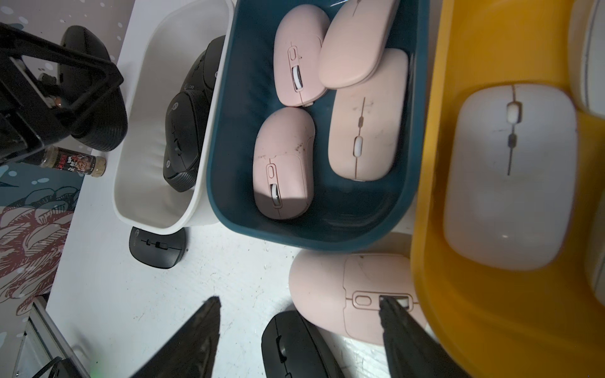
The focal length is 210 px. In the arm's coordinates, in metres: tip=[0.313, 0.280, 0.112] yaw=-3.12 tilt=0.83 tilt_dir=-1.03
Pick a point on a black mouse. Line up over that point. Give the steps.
Black mouse: pixel (291, 344)
Spot straight below the gripper: (343, 284)
Offset right in the picture ~ -0.050 m
Offset up in the picture ~ -0.049 m
Picture right, in the arm's axes = (cos(yaw), sin(yaw)) = (cos(-3.12), sin(-3.12)) = (-1.000, -0.022)
Picture up, in the arm's axes = (-sin(yaw), cos(yaw)) = (0.022, -1.000)
Move = offset right * picture right + offset up * picture up = -0.050 * (-1.000, -0.022) + (-0.049) * (0.022, -1.000) = (0.049, 0.050) m
Goal = tip + move = (0.313, 0.280) + (0.049, 0.050) = (0.362, 0.330) m
Length of the move = sqrt(0.049**2 + 0.050**2) = 0.070 m
Already lined up (within 0.02 m)? 0.070 >= 0.02, so no
